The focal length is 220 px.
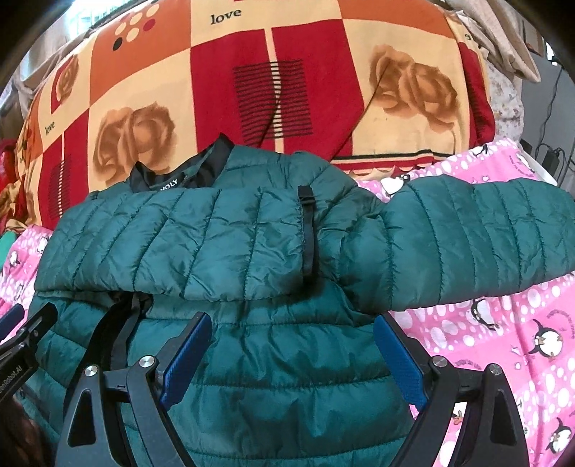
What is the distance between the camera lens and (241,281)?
0.545ft

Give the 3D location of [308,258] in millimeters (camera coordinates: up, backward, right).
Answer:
(-4, -175, 16)

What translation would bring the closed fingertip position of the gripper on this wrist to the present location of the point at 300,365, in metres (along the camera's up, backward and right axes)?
(-0.037, -0.003, 0.007)

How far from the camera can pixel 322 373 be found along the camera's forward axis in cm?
12.7

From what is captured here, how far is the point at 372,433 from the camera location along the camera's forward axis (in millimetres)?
93

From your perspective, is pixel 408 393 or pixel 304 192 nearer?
pixel 408 393

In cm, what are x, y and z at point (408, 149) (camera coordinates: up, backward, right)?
(16.4, -28.3, 18.9)

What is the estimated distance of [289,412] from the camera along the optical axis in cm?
10.8

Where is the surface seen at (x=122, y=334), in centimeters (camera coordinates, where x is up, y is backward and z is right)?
(-6.7, -13.6, -13.9)

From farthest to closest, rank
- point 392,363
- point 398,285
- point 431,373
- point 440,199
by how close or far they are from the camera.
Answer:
point 440,199 > point 398,285 > point 392,363 > point 431,373

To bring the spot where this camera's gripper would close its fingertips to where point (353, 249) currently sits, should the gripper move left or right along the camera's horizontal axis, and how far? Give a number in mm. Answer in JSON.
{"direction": "right", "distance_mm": 52}

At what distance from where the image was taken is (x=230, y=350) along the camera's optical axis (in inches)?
5.55

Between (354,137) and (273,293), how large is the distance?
0.26 metres

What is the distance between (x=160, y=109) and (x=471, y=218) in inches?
17.86

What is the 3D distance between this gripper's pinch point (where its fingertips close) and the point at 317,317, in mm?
40

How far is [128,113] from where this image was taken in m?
0.25

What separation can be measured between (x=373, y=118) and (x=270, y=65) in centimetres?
17.8

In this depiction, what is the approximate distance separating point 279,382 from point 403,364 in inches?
3.19

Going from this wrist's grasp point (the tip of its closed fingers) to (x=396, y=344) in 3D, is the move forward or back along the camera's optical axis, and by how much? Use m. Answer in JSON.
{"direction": "back", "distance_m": 0.046}

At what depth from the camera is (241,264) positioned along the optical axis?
175 mm

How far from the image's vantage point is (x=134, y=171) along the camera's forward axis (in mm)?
265

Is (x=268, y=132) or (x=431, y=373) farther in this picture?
(x=268, y=132)

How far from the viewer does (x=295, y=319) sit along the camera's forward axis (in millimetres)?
162

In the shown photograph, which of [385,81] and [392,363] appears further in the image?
[385,81]

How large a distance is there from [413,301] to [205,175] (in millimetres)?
271

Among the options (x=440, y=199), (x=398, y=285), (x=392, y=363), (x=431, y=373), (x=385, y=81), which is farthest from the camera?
(x=385, y=81)

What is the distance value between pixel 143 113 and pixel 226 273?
325mm
